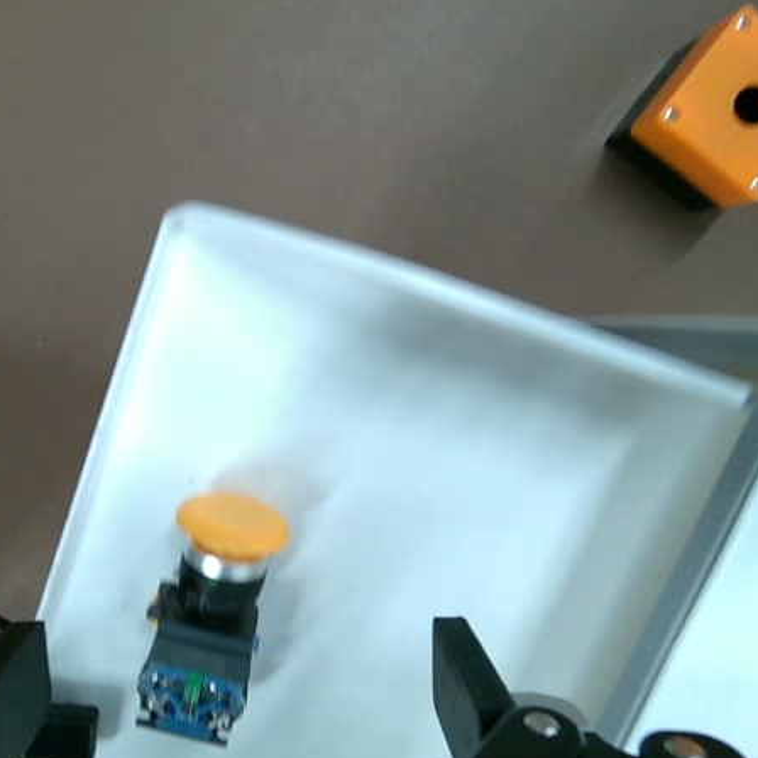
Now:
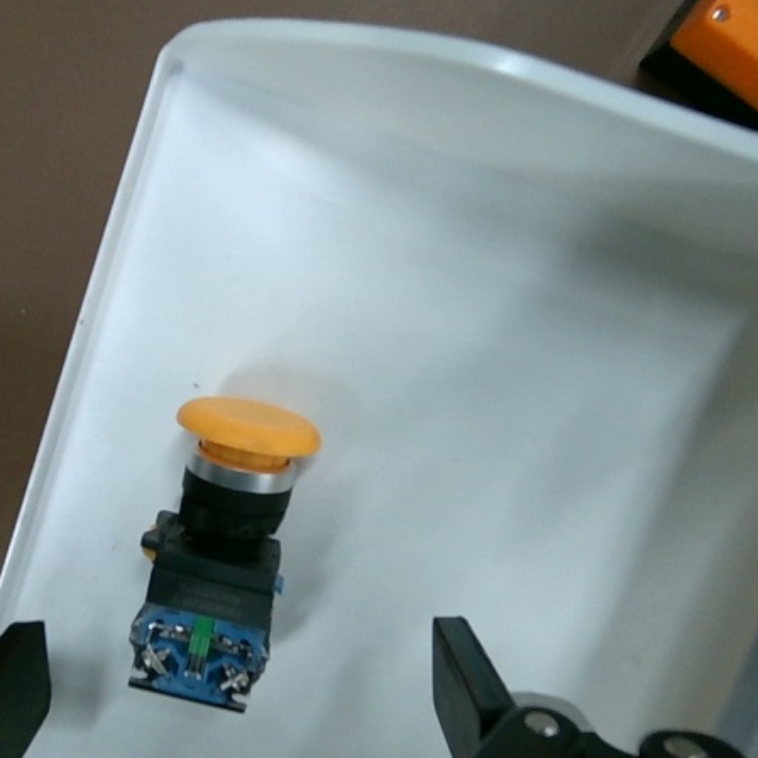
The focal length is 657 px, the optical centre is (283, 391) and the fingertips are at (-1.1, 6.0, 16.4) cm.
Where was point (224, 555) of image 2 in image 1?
[211, 624]
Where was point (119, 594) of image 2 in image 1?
[127, 645]
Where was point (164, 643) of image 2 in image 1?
[164, 692]
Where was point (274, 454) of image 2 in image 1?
[251, 551]
